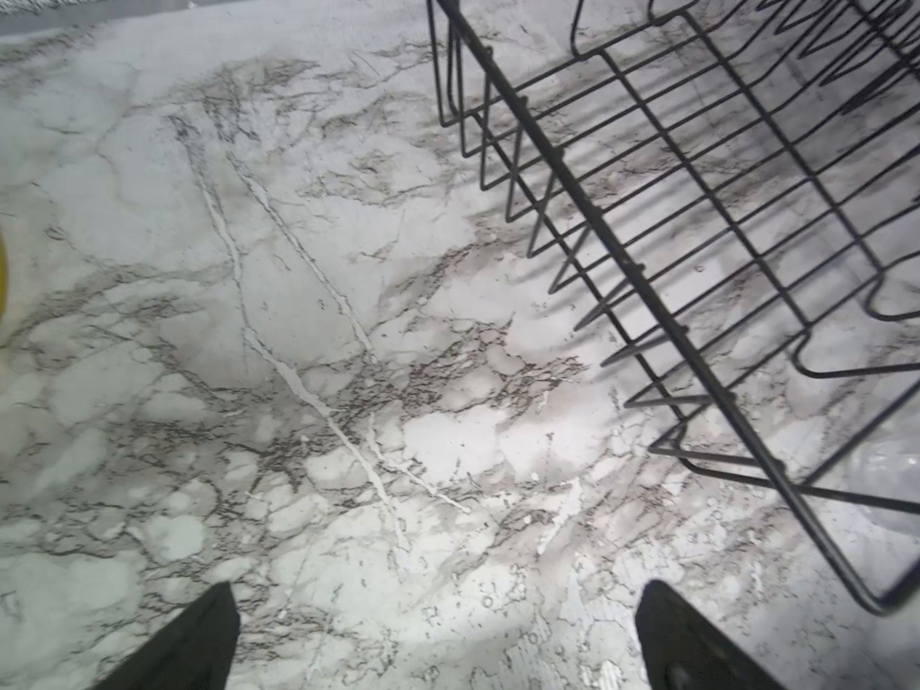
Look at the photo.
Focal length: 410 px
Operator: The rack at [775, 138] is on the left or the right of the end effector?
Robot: Right
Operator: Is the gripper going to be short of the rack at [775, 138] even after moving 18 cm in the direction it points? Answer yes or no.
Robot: Yes
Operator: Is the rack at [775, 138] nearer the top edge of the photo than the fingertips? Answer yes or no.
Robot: Yes
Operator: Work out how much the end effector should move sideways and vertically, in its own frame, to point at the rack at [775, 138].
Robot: 26.2 cm to the right; 9.7 cm up
